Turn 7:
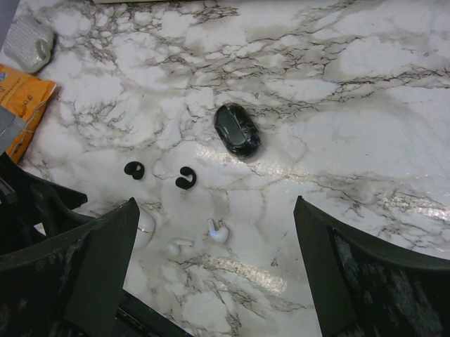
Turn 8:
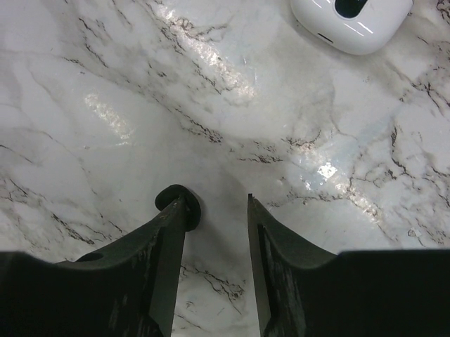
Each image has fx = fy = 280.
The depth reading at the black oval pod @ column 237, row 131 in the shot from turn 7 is 29 cm.
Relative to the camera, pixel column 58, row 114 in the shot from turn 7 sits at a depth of 46 cm.
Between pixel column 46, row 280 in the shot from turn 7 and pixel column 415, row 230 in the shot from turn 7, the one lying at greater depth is pixel column 415, row 230 in the shot from turn 7.
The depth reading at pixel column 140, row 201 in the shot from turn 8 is 16 cm.
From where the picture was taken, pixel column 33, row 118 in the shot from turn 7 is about 46 cm away.
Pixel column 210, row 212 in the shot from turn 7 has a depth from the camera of 31 cm.
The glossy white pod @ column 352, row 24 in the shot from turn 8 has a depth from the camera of 12 cm.
